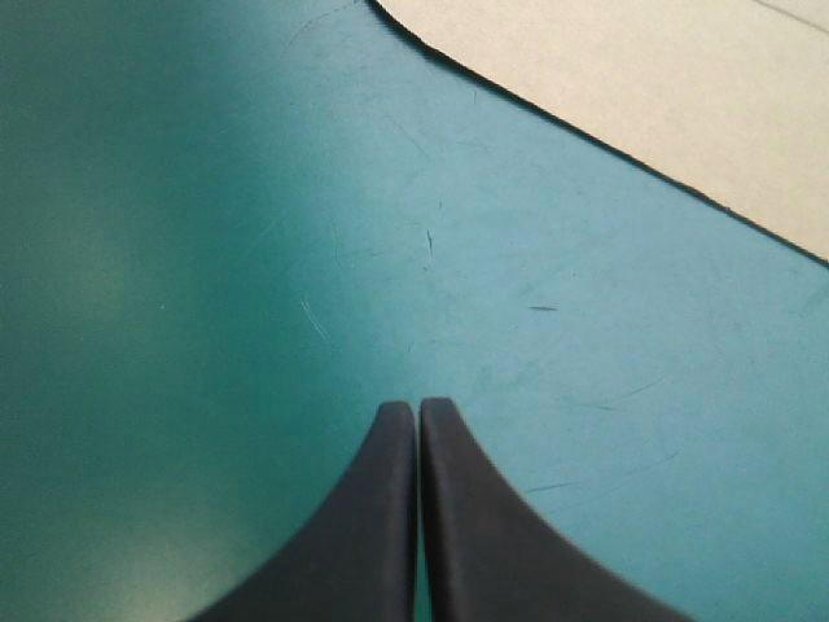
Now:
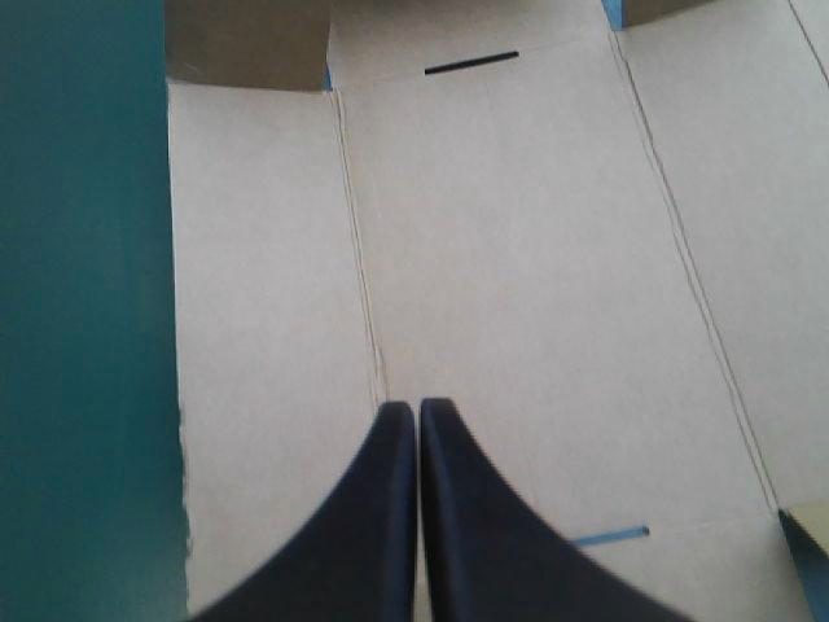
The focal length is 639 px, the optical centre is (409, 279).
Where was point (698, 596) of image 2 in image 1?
[742, 367]
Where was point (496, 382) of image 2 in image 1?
[475, 131]
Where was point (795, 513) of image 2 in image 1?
out of view
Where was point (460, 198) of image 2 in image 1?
out of view
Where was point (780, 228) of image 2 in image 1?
out of view
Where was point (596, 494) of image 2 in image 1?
[604, 253]
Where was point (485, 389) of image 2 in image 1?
[460, 139]
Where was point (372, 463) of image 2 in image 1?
on the gripper
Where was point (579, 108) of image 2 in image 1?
out of view
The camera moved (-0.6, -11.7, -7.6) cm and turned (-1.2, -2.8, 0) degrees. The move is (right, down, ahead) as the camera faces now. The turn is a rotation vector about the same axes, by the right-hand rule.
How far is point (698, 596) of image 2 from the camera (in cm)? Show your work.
In image 1: (742, 367)
Lens distortion: small
Corrected for the turn = (742, 367) rotated by (1.2, 2.8, 0) degrees = (782, 356)
Disparity in y = 356 - 596 = -240 px
Pixels from centre = 356 - 279 = 77 px
Depth = (focal length * move down - pixels from centre * move ahead) / disparity = (639 * (-11.7) - 77 * (-7.6)) / (-240) = (-7476.3 - (-585.2)) / (-240) = -6891.1 / (-240) = 28.7 cm
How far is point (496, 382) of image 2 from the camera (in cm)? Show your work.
In image 1: (475, 131)
Lens distortion: small
Corrected for the turn = (475, 131) rotated by (1.2, 2.8, 0) degrees = (507, 116)
Disparity in y = 116 - 382 = -266 px
Pixels from centre = 116 - 279 = -163 px
Depth = (focal length * move down - pixels from centre * move ahead) / disparity = (639 * (-11.7) - (-163) * (-7.6)) / (-266) = (-7476.3 - 1238.8) / (-266) = -8715.1 / (-266) = 32.8 cm
